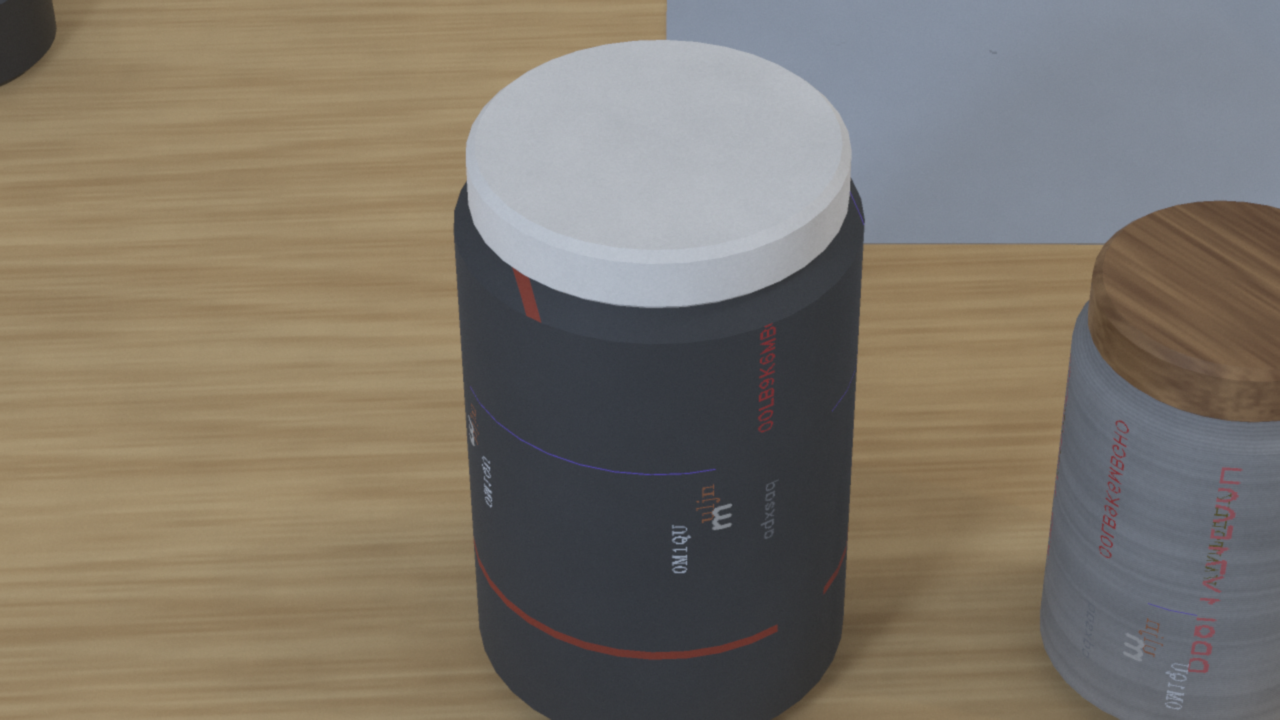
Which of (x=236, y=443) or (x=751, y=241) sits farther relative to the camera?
(x=236, y=443)

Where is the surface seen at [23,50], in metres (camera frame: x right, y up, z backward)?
(-0.195, 0.098, -0.863)

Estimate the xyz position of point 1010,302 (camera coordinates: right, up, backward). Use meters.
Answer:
(0.105, 0.016, -0.776)

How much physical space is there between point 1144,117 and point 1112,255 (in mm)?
253

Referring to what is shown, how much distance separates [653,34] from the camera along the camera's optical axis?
887 mm

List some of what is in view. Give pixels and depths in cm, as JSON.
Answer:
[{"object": "jar", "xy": [659, 381], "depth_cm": 56.8}]

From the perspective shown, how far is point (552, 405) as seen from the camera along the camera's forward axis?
581 mm

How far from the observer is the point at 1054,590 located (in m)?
0.647

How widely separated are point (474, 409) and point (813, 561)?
0.280 feet

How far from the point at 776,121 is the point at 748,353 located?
0.054 m

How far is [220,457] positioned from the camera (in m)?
0.728

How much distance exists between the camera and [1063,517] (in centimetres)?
63.2

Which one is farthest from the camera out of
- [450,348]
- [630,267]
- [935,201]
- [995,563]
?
[935,201]

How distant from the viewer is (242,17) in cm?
89.7

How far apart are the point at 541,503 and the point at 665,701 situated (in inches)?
2.40

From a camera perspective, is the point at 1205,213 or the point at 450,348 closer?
the point at 1205,213

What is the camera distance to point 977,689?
2.164ft

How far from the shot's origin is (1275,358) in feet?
1.892
